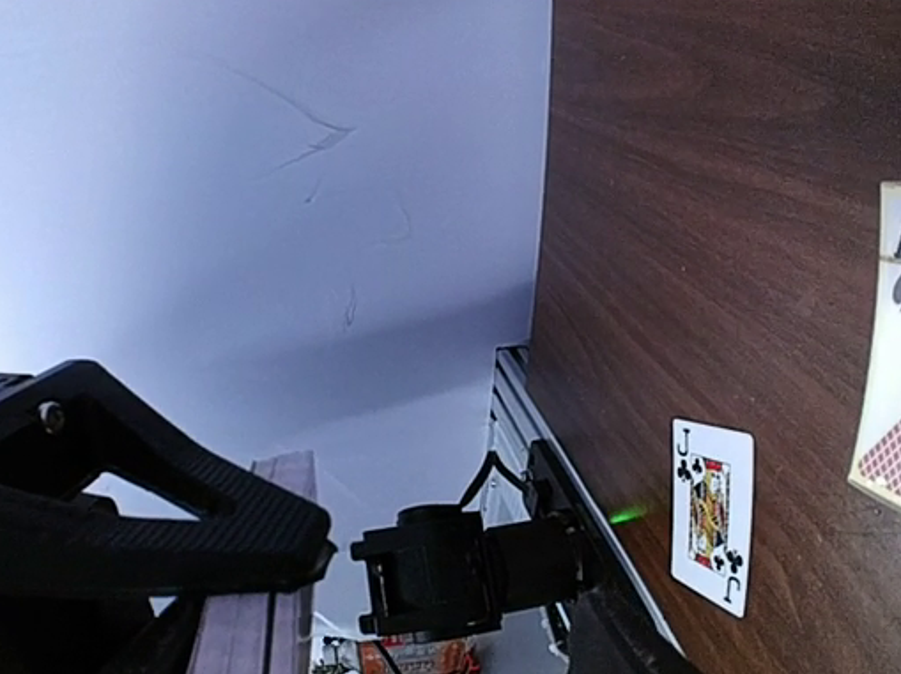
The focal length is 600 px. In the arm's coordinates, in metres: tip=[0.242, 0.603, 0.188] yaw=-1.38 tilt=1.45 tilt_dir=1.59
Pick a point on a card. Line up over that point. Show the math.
Card: at (712, 459)
Going straight down, the gripper lands at: (398, 630)
Offset right in the picture: about -0.129 m, ignoring height (the point only appears right of the landing spot because of the viewpoint)
Offset up in the picture: about -0.055 m, ignoring height (the point only appears above the landing spot because of the viewpoint)
Picture right, in the arm's axes = (cos(yaw), sin(yaw)) = (cos(-1.38), sin(-1.38)) = (0.190, -0.982)
Picture up, in the arm's axes = (-sin(yaw), cos(yaw)) = (0.982, 0.190)
Move = offset right * picture right + offset up * picture up = -0.129 * (0.190, -0.982) + (-0.055) * (0.982, 0.190) = (-0.079, 0.116) m
Target = tip + move = (0.242, 0.603) + (-0.079, 0.116) = (0.163, 0.719) m
Distance to move = sqrt((-0.079)^2 + 0.116^2) = 0.140 m
Lined up before the move (within 0.02 m)? 0.140 >= 0.02, so no
